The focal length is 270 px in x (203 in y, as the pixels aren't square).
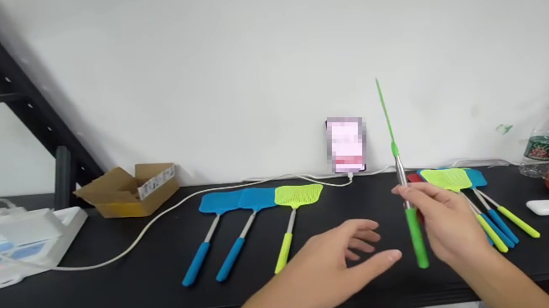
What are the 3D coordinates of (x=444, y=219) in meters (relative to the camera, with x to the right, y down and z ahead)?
(0.165, 0.087, 0.225)

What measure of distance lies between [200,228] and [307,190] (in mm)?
220

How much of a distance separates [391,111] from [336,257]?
1.597 ft

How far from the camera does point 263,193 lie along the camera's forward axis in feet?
2.075

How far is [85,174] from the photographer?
0.775 meters

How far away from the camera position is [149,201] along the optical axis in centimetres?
66.5

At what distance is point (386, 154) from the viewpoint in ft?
2.071

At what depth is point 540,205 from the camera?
35.2cm

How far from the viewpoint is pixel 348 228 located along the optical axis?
262 mm

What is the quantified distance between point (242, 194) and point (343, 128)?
0.297 meters

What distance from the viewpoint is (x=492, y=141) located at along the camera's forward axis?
1.789 ft

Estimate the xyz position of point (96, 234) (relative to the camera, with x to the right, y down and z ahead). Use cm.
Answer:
(-30.3, 19.7, 61.3)

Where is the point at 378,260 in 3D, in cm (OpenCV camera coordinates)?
(9.3, 13.1, 22.5)

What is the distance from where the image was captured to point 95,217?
27.14 inches

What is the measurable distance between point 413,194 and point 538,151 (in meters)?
0.455

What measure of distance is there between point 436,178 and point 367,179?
6.49 inches

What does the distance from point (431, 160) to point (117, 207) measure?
69.3 cm

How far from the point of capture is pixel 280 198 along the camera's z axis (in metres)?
0.595
